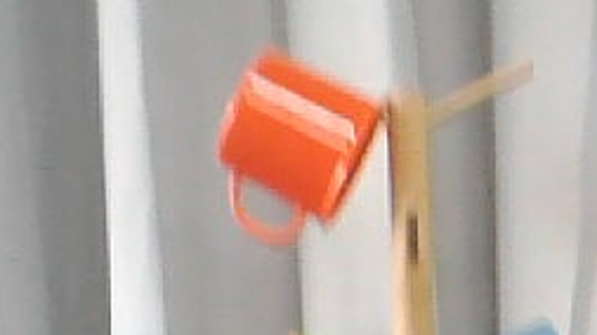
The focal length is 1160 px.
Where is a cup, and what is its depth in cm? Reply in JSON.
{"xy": [296, 130], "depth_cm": 59.6}
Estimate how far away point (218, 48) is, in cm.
78.9
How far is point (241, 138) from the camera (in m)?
0.601
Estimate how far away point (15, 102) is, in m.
0.792
